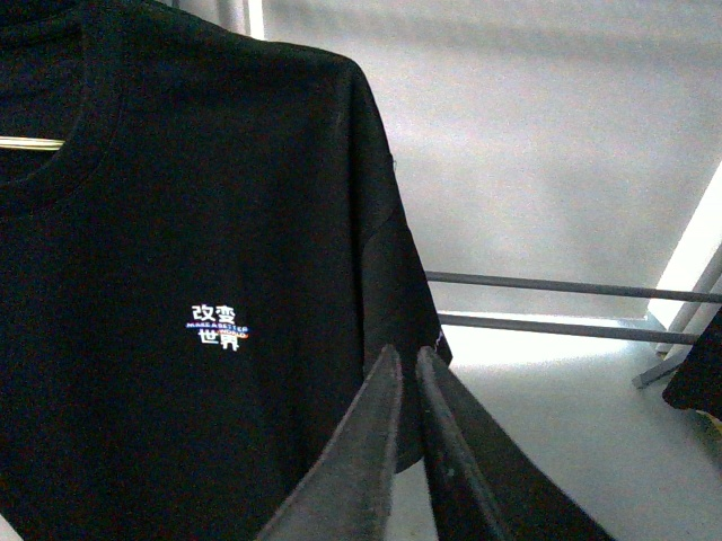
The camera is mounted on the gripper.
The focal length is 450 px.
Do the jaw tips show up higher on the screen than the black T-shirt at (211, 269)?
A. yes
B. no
B. no

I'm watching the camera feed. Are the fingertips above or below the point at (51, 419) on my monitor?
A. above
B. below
A. above

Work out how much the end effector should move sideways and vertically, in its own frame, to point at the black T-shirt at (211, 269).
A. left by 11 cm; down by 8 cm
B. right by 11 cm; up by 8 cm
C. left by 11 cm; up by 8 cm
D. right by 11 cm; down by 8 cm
A. left by 11 cm; down by 8 cm

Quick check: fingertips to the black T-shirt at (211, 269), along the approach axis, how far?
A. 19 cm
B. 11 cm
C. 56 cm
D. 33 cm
A. 19 cm

